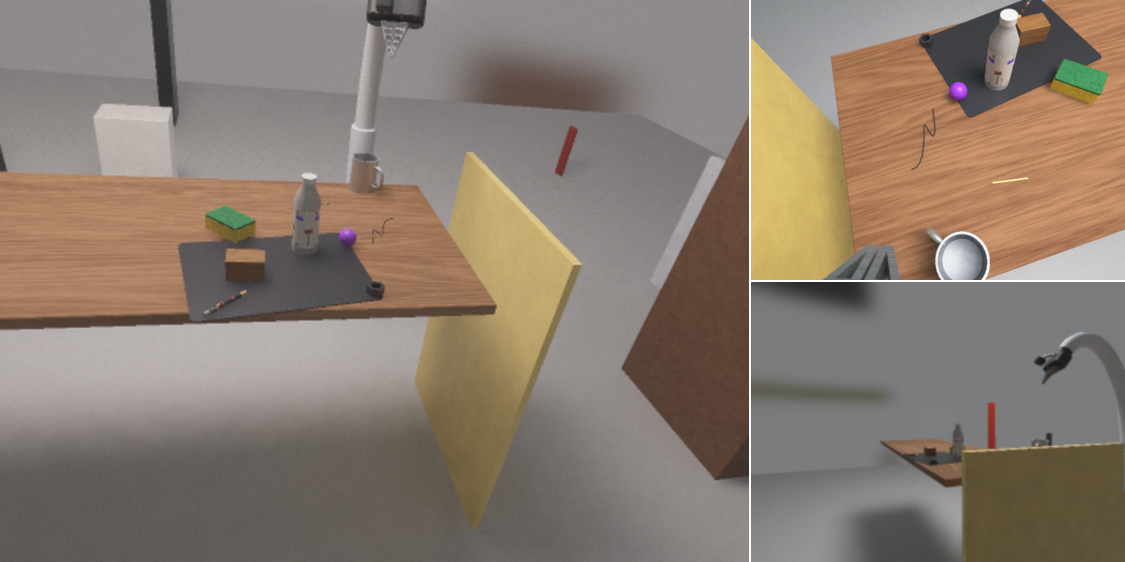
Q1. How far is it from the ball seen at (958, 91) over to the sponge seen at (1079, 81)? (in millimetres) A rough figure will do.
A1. Around 257 millimeters

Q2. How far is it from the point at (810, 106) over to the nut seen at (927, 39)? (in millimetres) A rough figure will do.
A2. Around 421 millimeters

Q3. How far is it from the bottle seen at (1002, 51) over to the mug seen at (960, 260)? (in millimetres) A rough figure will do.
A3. Around 380 millimeters

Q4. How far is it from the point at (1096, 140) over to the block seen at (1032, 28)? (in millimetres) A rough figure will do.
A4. Around 296 millimeters

